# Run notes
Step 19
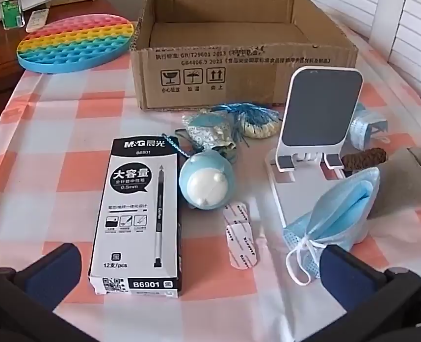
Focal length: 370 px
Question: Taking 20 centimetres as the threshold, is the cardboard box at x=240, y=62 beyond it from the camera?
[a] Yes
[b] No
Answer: a

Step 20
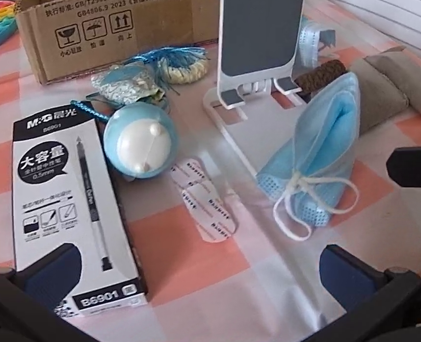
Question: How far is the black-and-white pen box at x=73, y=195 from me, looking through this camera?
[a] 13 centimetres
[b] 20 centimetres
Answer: b

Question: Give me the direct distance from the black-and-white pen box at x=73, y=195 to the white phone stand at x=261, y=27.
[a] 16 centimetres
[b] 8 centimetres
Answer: a

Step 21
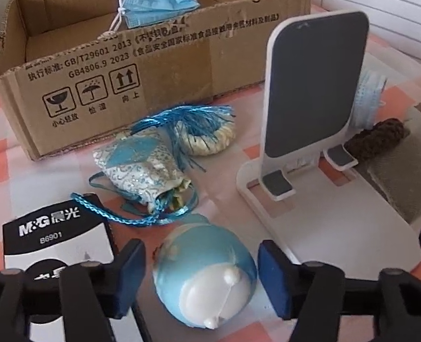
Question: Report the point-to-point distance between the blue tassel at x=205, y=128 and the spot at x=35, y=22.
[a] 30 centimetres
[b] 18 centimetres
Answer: a

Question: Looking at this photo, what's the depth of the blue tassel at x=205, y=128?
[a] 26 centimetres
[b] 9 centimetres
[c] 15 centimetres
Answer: a

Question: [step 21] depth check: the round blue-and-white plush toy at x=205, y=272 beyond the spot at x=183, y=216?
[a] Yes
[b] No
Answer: b

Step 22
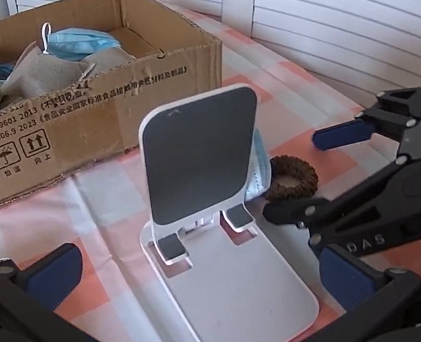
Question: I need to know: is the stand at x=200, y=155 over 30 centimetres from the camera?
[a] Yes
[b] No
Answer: b

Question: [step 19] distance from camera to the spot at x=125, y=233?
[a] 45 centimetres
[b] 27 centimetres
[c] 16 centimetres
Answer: b

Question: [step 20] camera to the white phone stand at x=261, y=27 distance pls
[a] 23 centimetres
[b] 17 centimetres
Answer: a

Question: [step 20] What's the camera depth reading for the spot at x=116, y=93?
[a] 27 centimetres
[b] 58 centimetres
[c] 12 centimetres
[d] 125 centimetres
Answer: a

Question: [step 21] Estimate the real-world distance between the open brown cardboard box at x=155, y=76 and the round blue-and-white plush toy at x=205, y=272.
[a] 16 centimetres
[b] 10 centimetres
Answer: a

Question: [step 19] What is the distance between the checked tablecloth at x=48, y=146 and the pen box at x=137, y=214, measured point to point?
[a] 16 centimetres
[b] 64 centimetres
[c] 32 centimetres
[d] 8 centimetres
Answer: a

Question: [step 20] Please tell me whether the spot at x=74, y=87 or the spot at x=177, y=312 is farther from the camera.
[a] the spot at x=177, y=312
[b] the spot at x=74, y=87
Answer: b

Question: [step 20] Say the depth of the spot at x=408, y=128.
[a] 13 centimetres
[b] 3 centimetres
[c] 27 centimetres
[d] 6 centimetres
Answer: c

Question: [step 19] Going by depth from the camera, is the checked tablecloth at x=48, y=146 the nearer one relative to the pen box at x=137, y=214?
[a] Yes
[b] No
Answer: b

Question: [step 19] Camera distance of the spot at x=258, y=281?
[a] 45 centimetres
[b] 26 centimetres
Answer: b

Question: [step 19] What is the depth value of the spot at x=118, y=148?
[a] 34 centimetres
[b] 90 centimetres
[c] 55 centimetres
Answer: a

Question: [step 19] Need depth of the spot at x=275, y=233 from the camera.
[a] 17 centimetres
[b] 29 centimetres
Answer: b

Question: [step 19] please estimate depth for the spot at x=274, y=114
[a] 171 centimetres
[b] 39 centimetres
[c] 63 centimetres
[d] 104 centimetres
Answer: b

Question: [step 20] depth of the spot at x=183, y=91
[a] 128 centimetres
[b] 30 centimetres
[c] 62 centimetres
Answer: b

